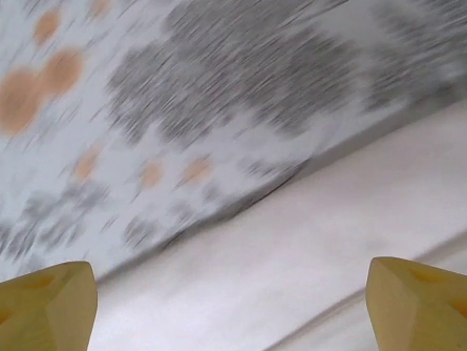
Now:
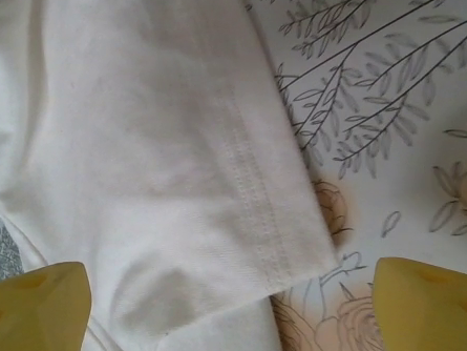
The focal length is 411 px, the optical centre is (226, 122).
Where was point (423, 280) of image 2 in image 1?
on the gripper
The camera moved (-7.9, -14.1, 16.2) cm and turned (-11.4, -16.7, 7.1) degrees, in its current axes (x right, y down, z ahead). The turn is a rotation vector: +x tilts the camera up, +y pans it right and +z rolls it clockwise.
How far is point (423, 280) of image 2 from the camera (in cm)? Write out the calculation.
Same point in image 1: it moves with the camera, so can't triangulate
Estimated depth ~ 7.7 cm
